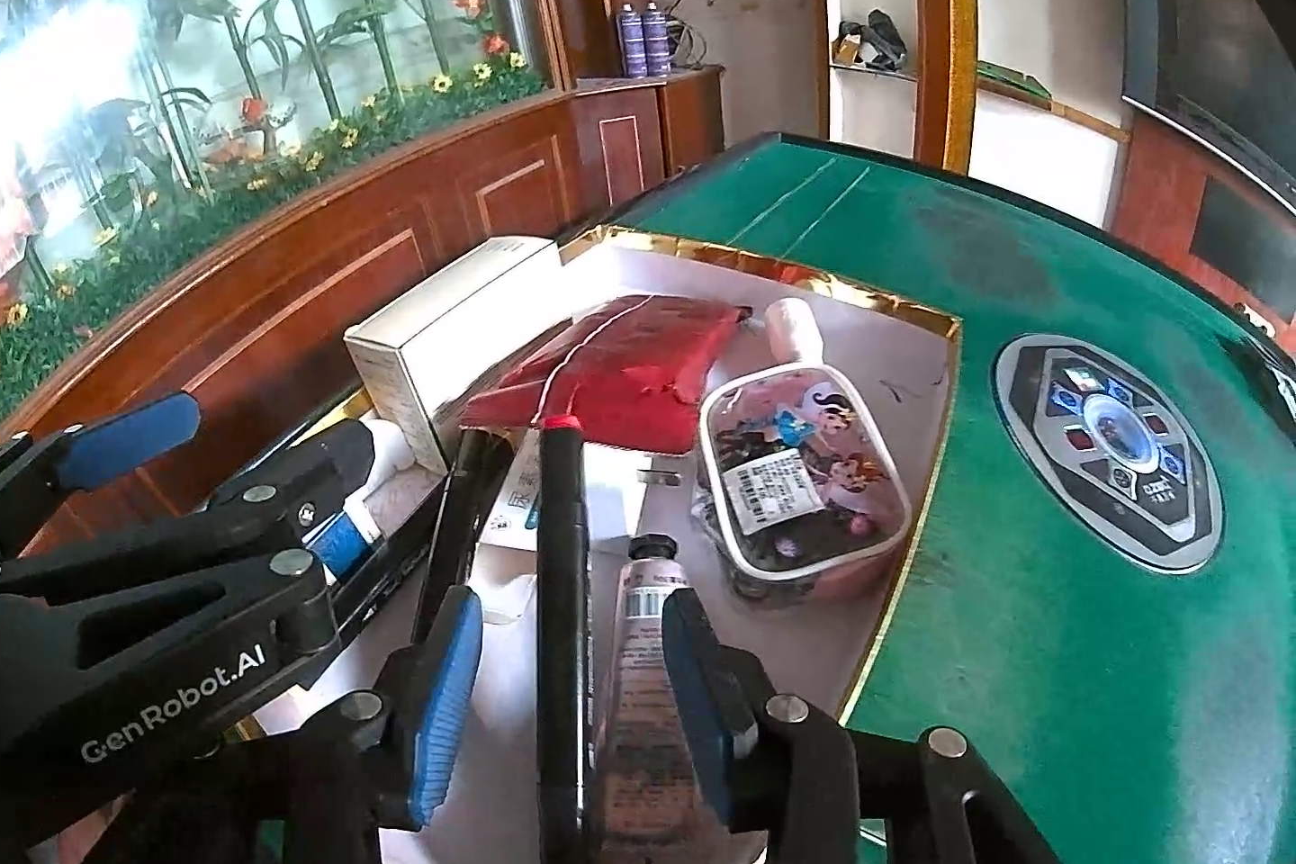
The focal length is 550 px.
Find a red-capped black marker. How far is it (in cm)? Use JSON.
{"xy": [562, 647], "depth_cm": 13.6}
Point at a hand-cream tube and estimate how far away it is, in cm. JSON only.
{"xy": [650, 701], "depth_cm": 15.6}
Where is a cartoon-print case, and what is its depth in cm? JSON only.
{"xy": [803, 486], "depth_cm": 17.7}
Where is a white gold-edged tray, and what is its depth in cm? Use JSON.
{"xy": [874, 630], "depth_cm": 13.1}
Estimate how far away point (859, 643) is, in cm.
16.1
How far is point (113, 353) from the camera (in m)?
0.60
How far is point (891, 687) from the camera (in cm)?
15.2
